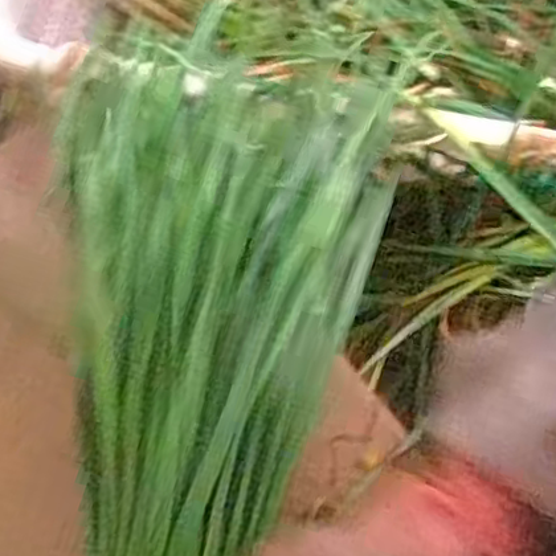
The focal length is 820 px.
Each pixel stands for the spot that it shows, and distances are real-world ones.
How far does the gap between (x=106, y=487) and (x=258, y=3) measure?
50.3cm

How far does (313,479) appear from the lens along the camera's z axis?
0.507m

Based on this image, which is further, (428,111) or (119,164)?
(428,111)

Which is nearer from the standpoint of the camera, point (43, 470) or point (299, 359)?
point (299, 359)

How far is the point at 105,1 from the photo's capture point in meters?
0.798

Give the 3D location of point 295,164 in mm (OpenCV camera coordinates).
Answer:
(10, -67, 480)

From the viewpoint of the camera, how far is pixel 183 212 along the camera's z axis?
1.513ft

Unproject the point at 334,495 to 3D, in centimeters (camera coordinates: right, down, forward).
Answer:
(3.5, 12.6, 50.3)

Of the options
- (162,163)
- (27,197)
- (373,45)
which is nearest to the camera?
(162,163)

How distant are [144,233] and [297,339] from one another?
10.0 centimetres

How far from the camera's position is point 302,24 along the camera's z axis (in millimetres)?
752

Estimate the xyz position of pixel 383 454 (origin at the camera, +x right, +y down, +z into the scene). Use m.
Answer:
(0.064, 0.105, 0.509)

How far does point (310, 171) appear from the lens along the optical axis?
1.577 ft

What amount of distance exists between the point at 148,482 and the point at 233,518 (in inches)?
1.78

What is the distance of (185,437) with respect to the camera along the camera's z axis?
43.4 cm

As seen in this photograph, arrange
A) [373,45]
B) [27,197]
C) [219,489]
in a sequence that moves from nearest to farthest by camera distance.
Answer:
[219,489], [27,197], [373,45]

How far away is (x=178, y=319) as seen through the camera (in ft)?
1.455

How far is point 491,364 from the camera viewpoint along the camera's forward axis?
343 millimetres

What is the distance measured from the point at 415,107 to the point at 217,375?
0.838ft

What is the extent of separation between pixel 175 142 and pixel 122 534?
0.681 ft

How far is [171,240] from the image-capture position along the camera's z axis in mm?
454

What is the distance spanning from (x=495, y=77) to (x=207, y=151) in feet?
1.111

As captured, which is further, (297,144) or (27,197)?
(27,197)
